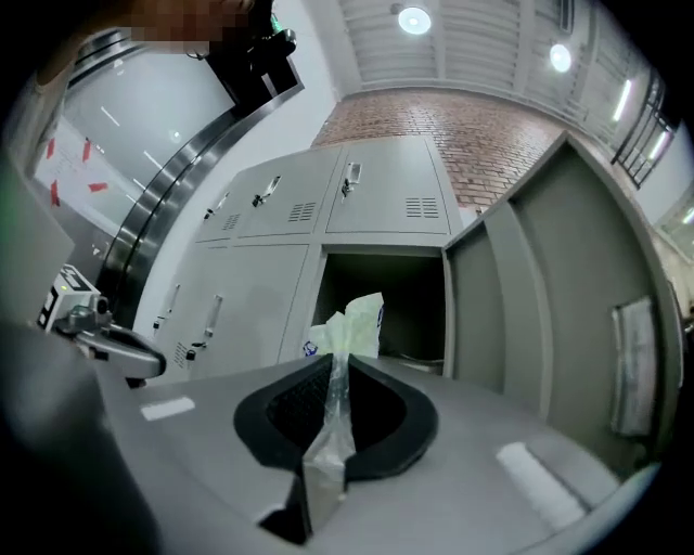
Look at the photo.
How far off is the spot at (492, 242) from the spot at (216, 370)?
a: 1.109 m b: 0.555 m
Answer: b: 0.555 m
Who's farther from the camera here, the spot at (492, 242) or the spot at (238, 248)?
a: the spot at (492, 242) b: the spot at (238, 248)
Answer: b: the spot at (238, 248)
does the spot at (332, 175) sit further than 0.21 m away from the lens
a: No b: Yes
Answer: b: Yes
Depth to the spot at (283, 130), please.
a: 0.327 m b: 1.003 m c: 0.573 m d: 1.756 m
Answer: b: 1.003 m
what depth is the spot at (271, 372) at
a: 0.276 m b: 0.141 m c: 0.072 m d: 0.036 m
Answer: c: 0.072 m
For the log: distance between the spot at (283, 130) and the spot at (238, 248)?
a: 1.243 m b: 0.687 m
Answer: a: 1.243 m
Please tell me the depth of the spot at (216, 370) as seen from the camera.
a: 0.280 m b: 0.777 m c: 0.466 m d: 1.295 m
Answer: a: 0.280 m
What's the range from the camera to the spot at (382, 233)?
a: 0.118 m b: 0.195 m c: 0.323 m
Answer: c: 0.323 m
